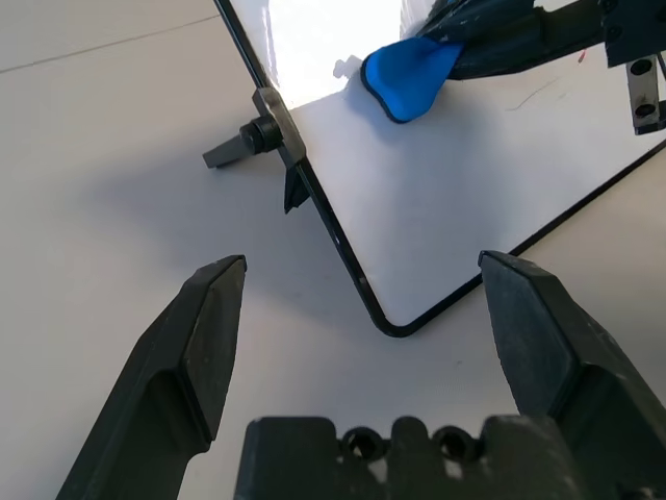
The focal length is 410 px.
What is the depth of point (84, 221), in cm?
13.2
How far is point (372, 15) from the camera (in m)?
0.099
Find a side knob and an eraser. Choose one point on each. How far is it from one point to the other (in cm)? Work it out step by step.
Side knob: at (247, 139), depth ≈ 8.5 cm
Eraser: at (407, 75), depth ≈ 9.6 cm
Gap across the image ≈ 4.0 cm
Depth gap = 9.6 - 8.5 = 1.1 cm
Straight-line distance = √(gap across the image² + depth gap²) = √(4.0² + 1.1²) = 4.1 cm
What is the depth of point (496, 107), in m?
0.116
